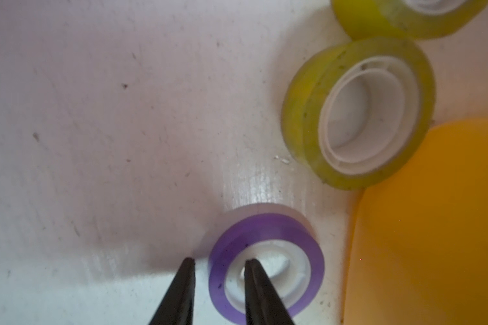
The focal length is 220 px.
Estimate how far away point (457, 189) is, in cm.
6.0
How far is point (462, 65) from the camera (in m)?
0.086
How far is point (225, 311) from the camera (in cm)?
9.9
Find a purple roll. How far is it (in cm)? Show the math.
Pixel: (268, 237)
Opposite edges: (208, 277), (323, 256)
Size in the image = sqrt((323 - 208)**2 + (277 - 256)**2) = 117 px
Real size ~ 5.2 cm
Depth = focal length * real size / size in the image = 220 * 5.2 / 117 = 9.8 cm
